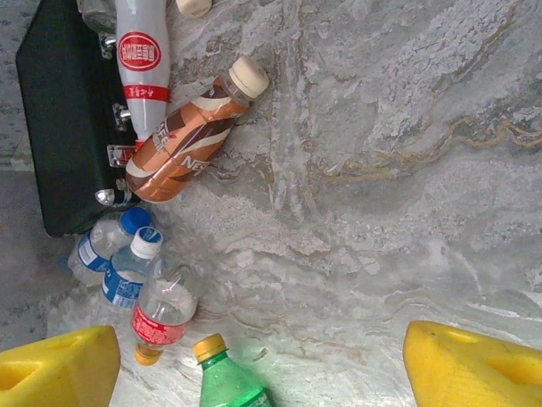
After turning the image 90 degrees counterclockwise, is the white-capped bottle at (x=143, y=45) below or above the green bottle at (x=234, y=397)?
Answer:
below
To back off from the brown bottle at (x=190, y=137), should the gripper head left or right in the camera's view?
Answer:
right
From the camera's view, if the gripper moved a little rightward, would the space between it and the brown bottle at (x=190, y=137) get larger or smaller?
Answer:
larger
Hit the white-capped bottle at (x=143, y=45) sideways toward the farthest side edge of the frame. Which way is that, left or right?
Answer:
right
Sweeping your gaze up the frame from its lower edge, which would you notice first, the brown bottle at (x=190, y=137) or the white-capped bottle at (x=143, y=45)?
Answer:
the brown bottle
